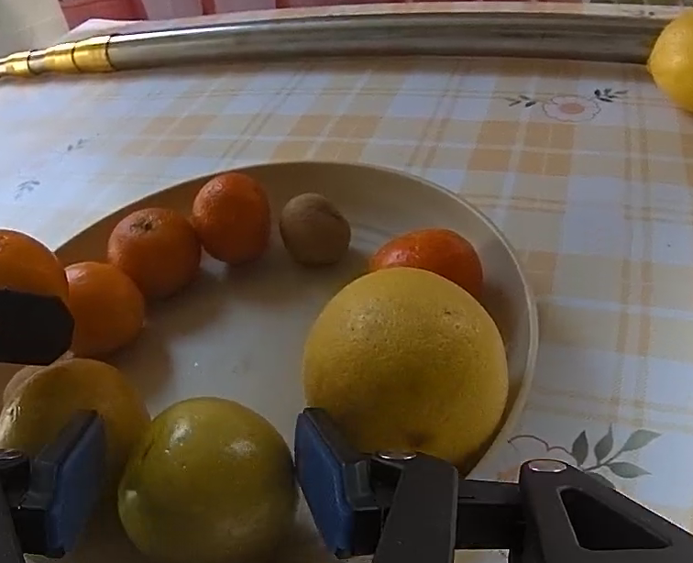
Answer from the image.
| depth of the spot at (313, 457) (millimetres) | 118 |
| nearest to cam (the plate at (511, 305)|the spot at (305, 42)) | plate at (511, 305) |
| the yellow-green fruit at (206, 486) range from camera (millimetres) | 125 |
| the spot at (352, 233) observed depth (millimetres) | 277 |
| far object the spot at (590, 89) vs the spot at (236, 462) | spot at (590, 89) |
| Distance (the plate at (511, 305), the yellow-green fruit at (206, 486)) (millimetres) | 118 |
